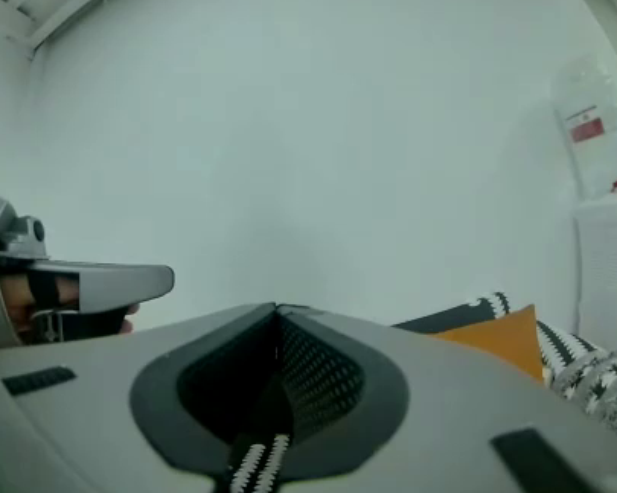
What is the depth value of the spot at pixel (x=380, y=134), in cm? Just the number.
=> 70.0
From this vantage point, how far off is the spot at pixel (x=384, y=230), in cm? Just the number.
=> 73.7
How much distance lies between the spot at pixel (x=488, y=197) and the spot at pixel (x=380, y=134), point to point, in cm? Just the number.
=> 44.0
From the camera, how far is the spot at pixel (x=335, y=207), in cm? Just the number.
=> 73.8
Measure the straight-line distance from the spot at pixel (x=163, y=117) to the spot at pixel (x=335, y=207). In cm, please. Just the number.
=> 79.0
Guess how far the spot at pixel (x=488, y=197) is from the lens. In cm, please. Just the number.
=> 70.0
